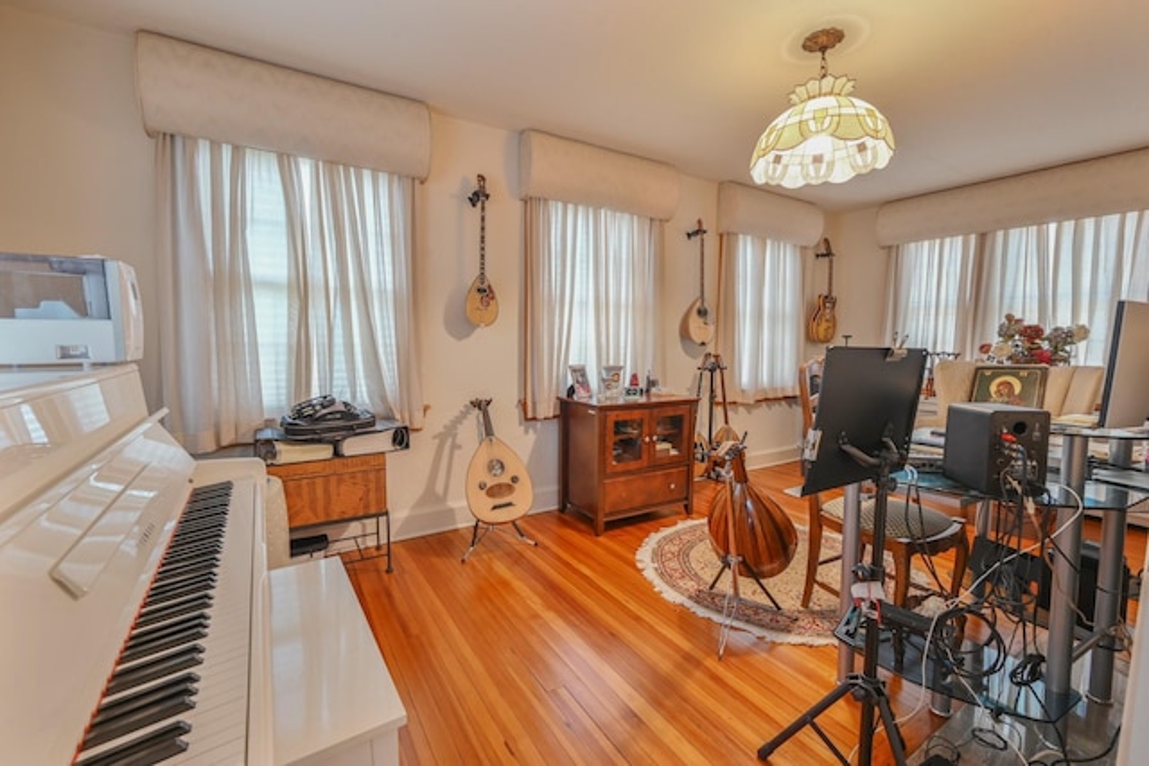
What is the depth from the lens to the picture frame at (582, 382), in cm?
322.9
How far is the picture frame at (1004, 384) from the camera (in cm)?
206.4
